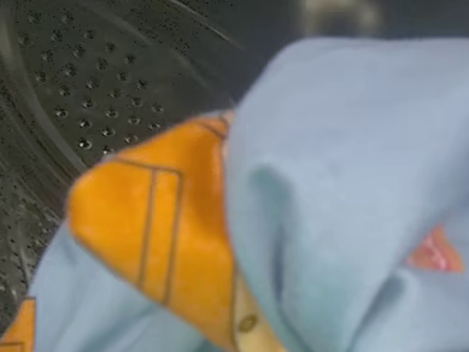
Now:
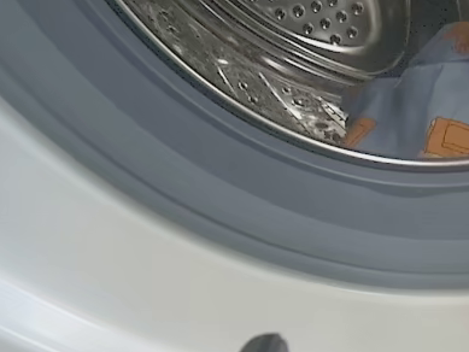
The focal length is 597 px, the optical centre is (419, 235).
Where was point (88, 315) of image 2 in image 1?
out of view
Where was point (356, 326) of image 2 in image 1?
out of view
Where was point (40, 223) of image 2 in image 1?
out of view
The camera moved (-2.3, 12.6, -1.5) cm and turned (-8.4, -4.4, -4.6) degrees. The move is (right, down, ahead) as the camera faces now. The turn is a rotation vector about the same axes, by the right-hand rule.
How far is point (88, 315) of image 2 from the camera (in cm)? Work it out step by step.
Same point in image 1: out of view, so can't triangulate
Depth ≈ 23.8 cm
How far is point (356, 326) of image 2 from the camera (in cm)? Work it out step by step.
Same point in image 1: out of view, so can't triangulate
Depth ≈ 26.2 cm
